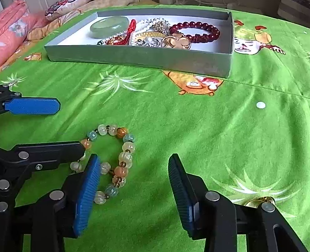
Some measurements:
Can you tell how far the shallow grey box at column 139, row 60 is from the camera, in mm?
About 226 mm

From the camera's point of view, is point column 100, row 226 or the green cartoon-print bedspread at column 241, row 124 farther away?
The green cartoon-print bedspread at column 241, row 124

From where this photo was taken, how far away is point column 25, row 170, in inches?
About 3.9 in

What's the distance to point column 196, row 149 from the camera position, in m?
About 0.154 m

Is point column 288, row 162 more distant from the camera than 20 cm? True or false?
False

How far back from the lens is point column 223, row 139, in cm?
About 15.6 cm

